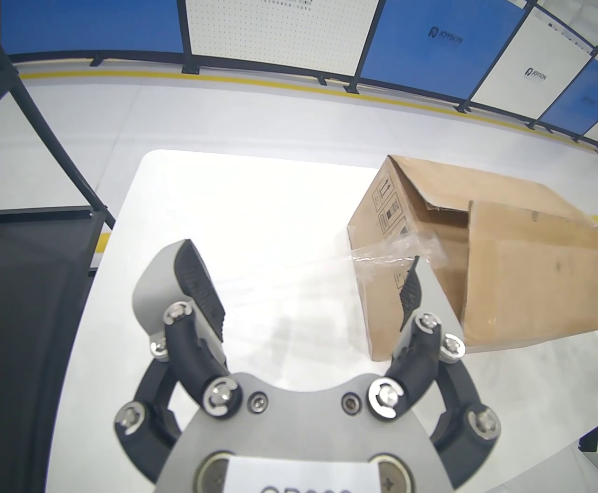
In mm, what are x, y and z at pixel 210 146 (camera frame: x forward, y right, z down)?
(1342, -574, -615)

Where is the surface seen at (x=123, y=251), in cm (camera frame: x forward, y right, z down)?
(31.3, -26.3, 0.8)

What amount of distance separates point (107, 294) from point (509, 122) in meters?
4.201

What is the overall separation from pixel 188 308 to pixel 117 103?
1966 millimetres

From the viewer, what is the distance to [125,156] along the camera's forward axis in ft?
3.746

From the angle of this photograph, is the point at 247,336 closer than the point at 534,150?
Yes

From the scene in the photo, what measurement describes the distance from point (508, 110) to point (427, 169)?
364.7cm

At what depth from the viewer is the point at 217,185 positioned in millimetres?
414

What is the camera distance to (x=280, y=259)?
0.361 metres

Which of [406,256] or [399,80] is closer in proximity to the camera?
[406,256]

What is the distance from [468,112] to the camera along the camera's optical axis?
253.1 centimetres

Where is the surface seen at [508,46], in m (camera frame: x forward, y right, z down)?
(1.921, 2.021, -1.994)

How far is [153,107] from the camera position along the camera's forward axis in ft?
4.630

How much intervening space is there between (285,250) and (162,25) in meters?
2.216

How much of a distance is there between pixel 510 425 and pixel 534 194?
35.4cm

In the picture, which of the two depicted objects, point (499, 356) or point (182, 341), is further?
point (499, 356)

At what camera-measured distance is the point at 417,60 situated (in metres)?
2.010

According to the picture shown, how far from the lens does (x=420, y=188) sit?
0.762ft

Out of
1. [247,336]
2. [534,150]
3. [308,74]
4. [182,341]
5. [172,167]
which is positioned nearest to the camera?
[182,341]

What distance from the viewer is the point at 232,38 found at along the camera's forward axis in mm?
1681

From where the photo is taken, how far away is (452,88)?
89.41 inches

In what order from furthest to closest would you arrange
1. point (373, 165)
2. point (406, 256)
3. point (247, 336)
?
point (373, 165) → point (247, 336) → point (406, 256)

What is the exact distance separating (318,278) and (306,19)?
2.252m
